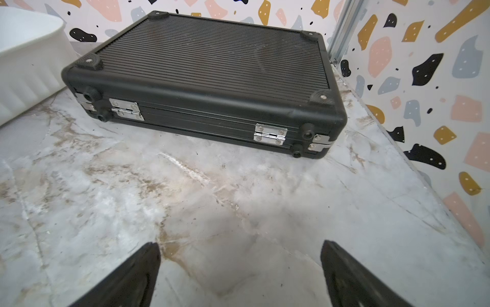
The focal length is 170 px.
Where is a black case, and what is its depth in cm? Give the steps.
Position in the image: (239, 83)
Edges: (87, 54), (342, 101)
Apparent span = sqrt((342 - 87)^2 + (101 - 54)^2) = 259 px
Real span ≈ 27.8 cm
Distance from the camera = focal length * real span / apparent span = 170 * 27.8 / 259 = 18.2 cm
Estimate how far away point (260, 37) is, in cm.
24.9
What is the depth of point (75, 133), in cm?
20.8
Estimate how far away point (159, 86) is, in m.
0.172
